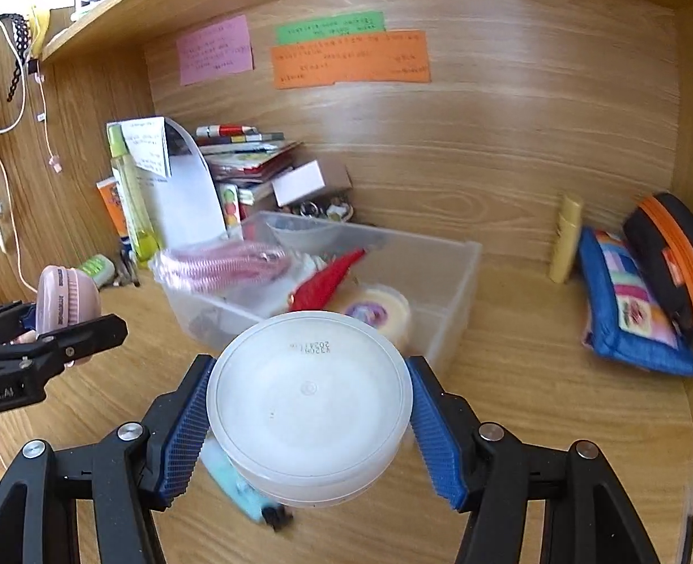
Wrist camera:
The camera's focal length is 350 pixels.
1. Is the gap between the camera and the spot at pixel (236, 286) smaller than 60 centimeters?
yes
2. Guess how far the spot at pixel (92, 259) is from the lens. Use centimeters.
Maybe 42.9 centimeters.
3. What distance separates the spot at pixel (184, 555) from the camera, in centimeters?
Maybe 15.0 centimeters.
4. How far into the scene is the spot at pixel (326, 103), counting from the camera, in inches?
It's about 16.2 inches away.
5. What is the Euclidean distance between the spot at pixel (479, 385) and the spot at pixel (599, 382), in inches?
Straight line: 4.6 inches.
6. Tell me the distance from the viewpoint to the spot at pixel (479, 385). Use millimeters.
I'd estimate 263 millimeters.
